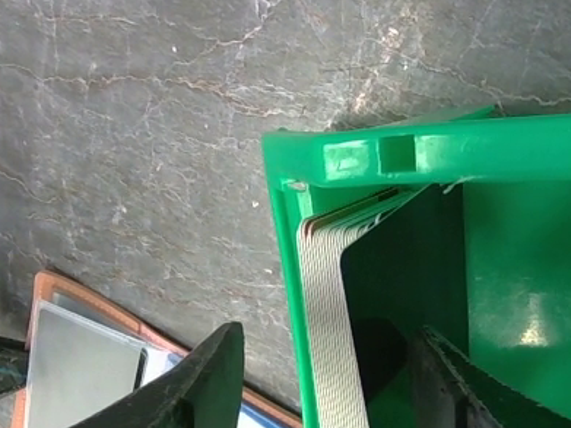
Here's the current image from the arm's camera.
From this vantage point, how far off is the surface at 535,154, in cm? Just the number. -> 9.4
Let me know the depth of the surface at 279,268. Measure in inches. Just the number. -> 8.6
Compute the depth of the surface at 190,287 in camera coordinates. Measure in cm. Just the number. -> 24.0
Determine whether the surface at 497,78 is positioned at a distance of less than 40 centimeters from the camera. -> yes
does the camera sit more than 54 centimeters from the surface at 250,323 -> no
